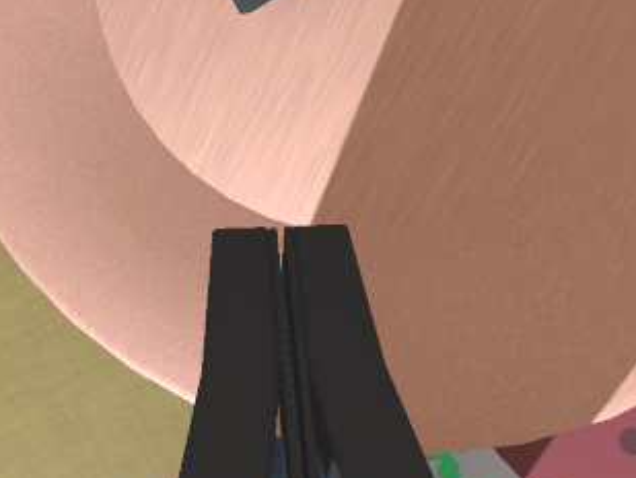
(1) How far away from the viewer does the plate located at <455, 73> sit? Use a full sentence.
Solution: As far as I can tell, the plate located at <455, 73> is 0.199 m from the camera.
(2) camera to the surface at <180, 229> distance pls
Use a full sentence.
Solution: The scene depth at the surface at <180, 229> is 0.224 m.
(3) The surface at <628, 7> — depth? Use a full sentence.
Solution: The range from the camera to the surface at <628, 7> is 0.186 m.
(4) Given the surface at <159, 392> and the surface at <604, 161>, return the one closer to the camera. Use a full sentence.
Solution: In this photo, of the surface at <159, 392> and the surface at <604, 161>, the one closer to the camera is the surface at <604, 161>.
